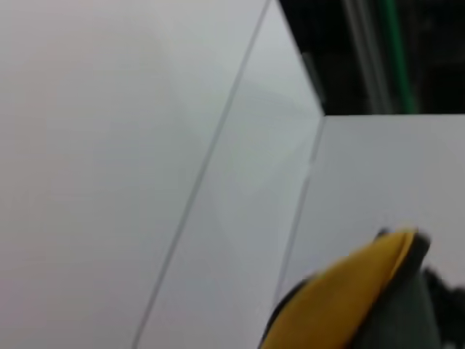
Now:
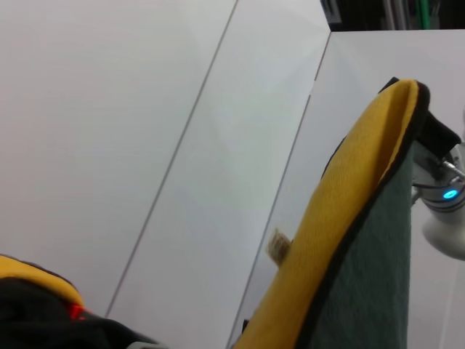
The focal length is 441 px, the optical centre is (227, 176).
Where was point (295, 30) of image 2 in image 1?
[291, 115]
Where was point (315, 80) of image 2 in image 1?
[312, 161]
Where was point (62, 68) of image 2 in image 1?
[54, 162]
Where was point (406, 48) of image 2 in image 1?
[401, 132]
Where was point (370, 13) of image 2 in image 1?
[355, 95]
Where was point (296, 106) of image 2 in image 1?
[293, 189]
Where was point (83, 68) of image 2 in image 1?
[77, 161]
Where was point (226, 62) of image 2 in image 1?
[224, 148]
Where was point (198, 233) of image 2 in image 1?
[194, 333]
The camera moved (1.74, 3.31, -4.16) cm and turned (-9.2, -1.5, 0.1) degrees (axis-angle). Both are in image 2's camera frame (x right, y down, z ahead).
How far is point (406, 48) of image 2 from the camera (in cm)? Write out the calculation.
Match in image 1: (401, 132)
Lens distortion: small
With the camera's turn undone = (401, 132) rotated by (9.2, 1.5, -0.1) degrees = (420, 57)
Parallax in x = 420 - 406 = 14 px
Pixels from centre = 420 - 227 = 193 px
Depth = (focal length · move right - pixels from centre · move ahead) / parallax = (441 · 1.74 - 193 · (-4.16)) / 14 = (767.34 - (-802.88)) / 14 = 1570.22 / 14 = 112.2 cm
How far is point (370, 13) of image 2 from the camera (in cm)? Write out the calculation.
Match in image 1: (355, 95)
Lens distortion: small
With the camera's turn undone = (355, 95) rotated by (9.2, 1.5, -0.1) degrees = (373, 18)
Parallax in y = 18 - 13 = 5 px, too small to triangulate
Estimated depth ≈ 310.1 cm
